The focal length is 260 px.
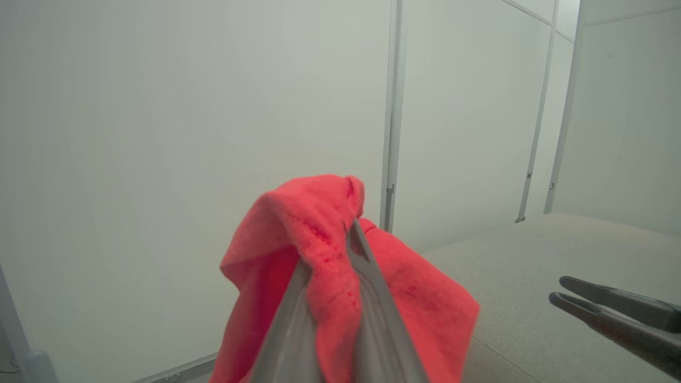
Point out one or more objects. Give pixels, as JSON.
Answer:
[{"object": "red garment", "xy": [319, 228]}]

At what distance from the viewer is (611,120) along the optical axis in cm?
108.7

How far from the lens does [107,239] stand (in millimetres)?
535

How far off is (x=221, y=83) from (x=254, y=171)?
216 mm

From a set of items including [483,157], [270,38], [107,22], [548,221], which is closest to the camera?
[107,22]

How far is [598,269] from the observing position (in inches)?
23.54

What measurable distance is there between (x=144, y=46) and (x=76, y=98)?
6.34 inches

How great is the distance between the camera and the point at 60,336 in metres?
0.524

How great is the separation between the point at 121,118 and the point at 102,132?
0.043 meters

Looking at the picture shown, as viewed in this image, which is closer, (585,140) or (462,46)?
(462,46)

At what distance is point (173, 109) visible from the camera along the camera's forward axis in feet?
1.793

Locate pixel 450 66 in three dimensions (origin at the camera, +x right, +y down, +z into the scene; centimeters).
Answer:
(38.6, -48.1, 89.7)

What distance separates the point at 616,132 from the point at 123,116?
1758mm

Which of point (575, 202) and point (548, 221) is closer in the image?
point (548, 221)

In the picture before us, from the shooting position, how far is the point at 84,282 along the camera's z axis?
52.9 cm

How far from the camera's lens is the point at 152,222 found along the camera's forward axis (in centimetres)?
57.5

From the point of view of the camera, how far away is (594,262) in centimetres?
64.1

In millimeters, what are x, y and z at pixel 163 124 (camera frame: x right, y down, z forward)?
(-381, -169, 543)
